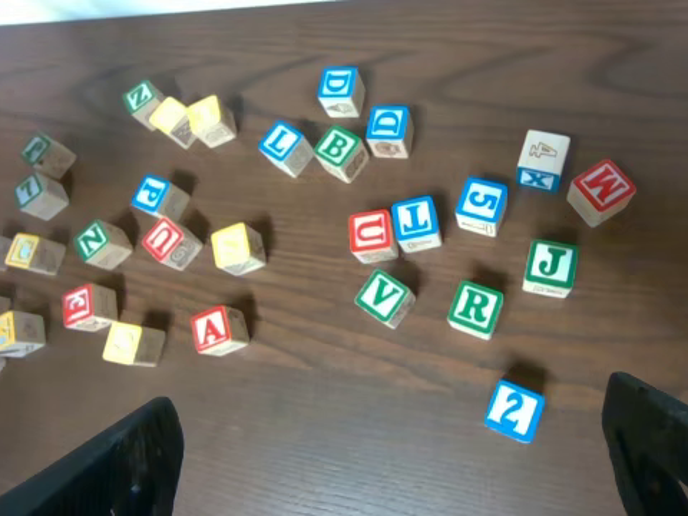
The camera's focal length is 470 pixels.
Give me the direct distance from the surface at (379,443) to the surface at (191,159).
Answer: 30.8 cm.
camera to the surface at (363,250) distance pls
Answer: 34.0 cm.
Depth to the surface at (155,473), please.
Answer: 8.8 cm.
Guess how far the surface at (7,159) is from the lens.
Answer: 53.4 cm.
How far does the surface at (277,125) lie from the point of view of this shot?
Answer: 39.7 cm.
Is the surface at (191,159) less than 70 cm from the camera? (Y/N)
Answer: Y.
